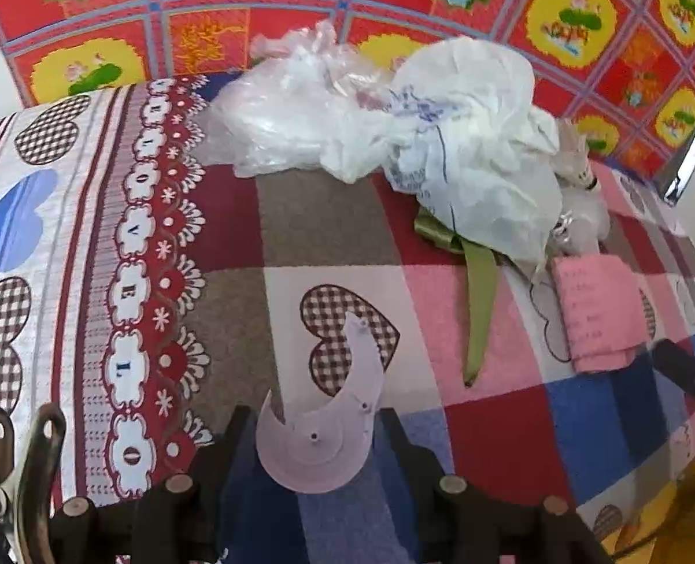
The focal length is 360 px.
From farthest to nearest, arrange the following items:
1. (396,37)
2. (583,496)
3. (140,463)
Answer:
1. (396,37)
2. (583,496)
3. (140,463)

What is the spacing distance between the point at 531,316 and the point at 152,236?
0.748 feet

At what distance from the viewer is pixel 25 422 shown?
105mm

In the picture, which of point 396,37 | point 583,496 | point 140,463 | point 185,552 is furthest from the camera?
point 396,37

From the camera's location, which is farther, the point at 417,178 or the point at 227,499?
the point at 417,178

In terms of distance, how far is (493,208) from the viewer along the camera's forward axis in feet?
0.594

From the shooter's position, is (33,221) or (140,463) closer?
(140,463)

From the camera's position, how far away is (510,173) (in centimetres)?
18.4

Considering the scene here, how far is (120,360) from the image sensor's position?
13.4 cm

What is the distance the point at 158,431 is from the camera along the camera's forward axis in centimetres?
12.4

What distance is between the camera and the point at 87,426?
0.380ft

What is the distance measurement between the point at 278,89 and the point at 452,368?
20.2cm

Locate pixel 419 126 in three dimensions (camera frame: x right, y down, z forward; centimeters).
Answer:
(3.9, -8.3, 17.4)

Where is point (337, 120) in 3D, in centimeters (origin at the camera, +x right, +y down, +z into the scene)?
(-0.4, -10.4, 21.0)

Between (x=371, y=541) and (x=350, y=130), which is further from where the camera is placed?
(x=350, y=130)

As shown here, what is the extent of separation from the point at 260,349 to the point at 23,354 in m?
0.127

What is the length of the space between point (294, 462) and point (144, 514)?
0.062 meters

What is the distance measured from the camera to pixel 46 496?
0.041 meters

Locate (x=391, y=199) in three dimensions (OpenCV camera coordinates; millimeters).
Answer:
(28, -53, 219)

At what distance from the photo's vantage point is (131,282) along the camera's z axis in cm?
15.3

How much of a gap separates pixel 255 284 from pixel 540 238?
172 millimetres

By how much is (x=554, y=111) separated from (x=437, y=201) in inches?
12.40

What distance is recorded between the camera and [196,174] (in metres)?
0.195
